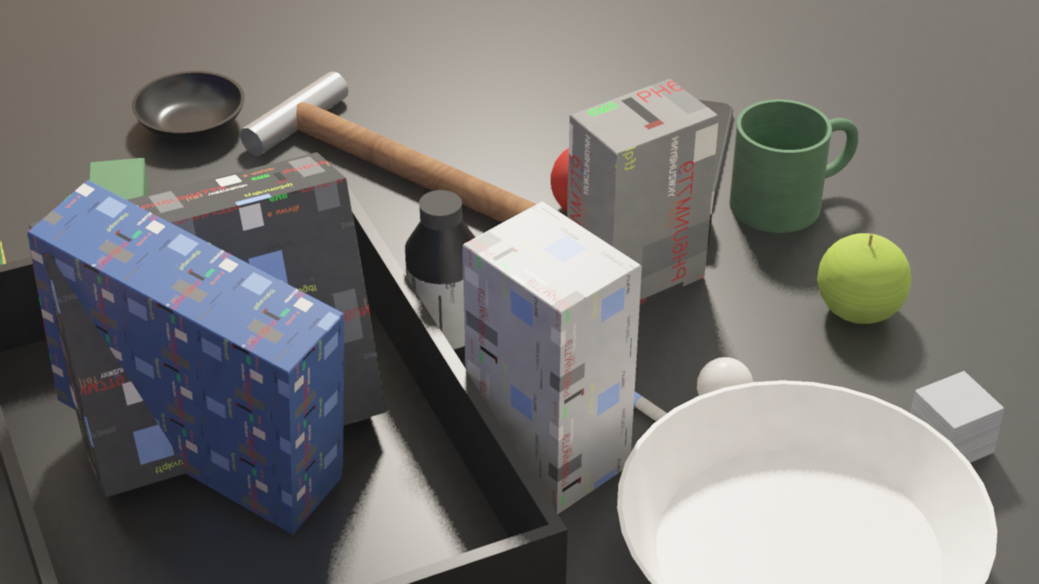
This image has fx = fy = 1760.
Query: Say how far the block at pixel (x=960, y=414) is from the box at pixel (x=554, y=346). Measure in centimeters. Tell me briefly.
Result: Close to 30 cm.
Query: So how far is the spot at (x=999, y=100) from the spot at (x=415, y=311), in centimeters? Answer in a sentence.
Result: My estimate is 63 cm.
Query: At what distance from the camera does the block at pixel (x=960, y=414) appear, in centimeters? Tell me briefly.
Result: Maybe 119 cm.
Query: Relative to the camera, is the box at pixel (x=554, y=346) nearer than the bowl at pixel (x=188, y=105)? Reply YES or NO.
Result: YES
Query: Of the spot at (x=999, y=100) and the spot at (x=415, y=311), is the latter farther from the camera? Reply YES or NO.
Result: NO
